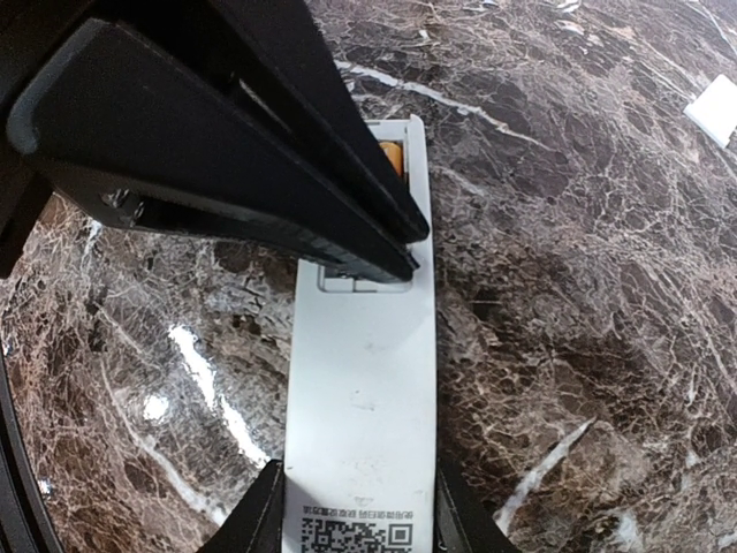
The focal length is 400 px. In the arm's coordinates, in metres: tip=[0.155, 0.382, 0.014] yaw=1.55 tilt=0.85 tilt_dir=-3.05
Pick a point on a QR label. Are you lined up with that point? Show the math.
QR label: pixel (324, 536)
Where the gripper would land, going straight down: (359, 477)
Error right in the image ≈ -0.007 m
Error up in the image ≈ -0.013 m
Image right, in the arm's axes = (cos(yaw), sin(yaw)) = (cos(1.55), sin(1.55)) = (0.021, 1.000)
Image up, in the arm's axes = (-sin(yaw), cos(yaw)) = (-1.000, 0.021)
Move = error right × image right + error up × image up = -0.007 × (0.021, 1.000) + (-0.013) × (-1.000, 0.021) = (0.013, -0.007) m
Target = tip + move = (0.155, 0.382) + (0.013, -0.007) = (0.168, 0.375) m
Distance to move = √(0.013² + (-0.007)²) = 0.015 m
Lined up (within 0.02 m)? 0.015 < 0.02, so yes
